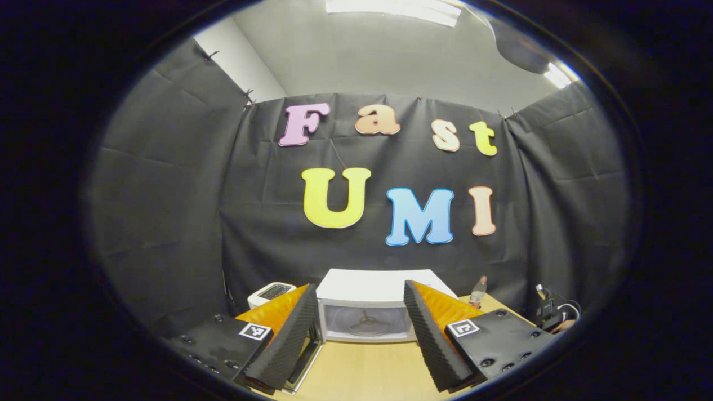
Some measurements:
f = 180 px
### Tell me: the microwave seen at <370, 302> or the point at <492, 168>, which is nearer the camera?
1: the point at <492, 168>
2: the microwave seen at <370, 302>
2: the microwave seen at <370, 302>

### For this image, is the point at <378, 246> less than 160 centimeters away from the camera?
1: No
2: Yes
2: Yes

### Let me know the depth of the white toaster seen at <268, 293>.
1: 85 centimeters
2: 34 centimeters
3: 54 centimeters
3: 54 centimeters

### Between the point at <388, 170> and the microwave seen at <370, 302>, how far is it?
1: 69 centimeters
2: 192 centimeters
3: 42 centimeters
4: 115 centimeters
1: 69 centimeters

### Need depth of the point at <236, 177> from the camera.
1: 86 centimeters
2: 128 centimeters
1: 86 centimeters

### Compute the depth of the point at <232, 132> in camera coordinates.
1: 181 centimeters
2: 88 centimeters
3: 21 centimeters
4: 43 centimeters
2: 88 centimeters

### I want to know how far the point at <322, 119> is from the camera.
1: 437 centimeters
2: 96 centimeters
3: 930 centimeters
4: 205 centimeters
2: 96 centimeters

